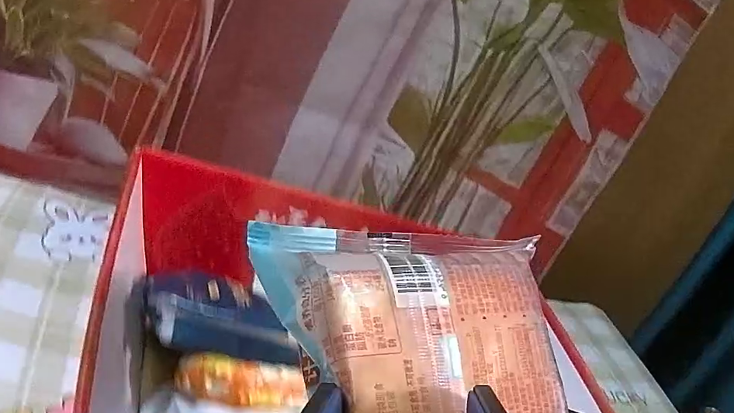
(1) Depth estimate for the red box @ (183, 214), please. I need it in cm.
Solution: Around 38.5 centimeters.
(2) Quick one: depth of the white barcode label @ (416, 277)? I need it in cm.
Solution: Around 17.1 centimeters.
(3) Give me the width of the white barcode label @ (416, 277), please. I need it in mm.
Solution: Around 17 millimeters.
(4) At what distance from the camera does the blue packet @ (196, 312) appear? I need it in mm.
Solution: Around 291 millimeters.
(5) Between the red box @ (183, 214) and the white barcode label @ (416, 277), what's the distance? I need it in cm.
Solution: Around 26.8 centimeters.
